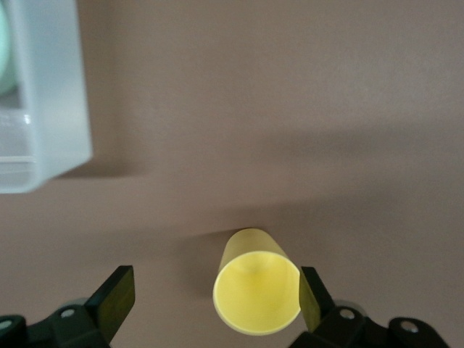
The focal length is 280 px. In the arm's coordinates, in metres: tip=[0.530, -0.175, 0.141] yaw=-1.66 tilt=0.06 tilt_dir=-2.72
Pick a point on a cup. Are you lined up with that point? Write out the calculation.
Cup: pixel (257, 284)
Spot straight below the gripper: (220, 215)
Offset right in the image ~ 0.036 m
Offset up in the image ~ -0.065 m
Image right, in the arm's axes = (cos(yaw), sin(yaw)) = (cos(-1.66), sin(-1.66)) = (-0.089, -0.996)
Image up, in the arm's axes = (-sin(yaw), cos(yaw)) = (0.996, -0.089)
Move = offset right * image right + offset up * image up = 0.036 * (-0.089, -0.996) + (-0.065) * (0.996, -0.089) = (-0.068, -0.030) m
Goal = tip + move = (0.530, -0.175) + (-0.068, -0.030) = (0.462, -0.205) m
Length of the move = sqrt((-0.068)**2 + (-0.030)**2) = 0.074 m
Lined up (within 0.02 m)? 0.074 >= 0.02, so no
